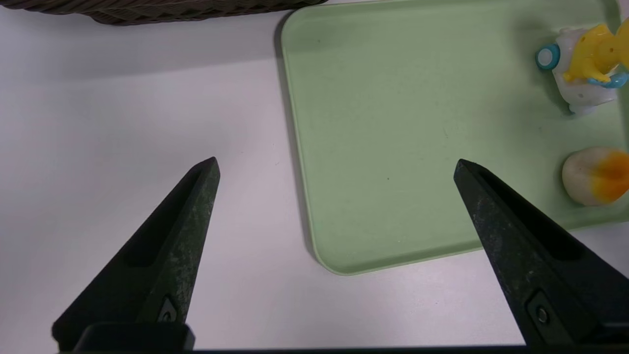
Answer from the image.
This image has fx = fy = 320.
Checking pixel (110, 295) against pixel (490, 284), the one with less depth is pixel (110, 295).
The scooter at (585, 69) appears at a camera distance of 30.7 centimetres.
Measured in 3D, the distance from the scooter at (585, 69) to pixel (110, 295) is 41.2 centimetres.
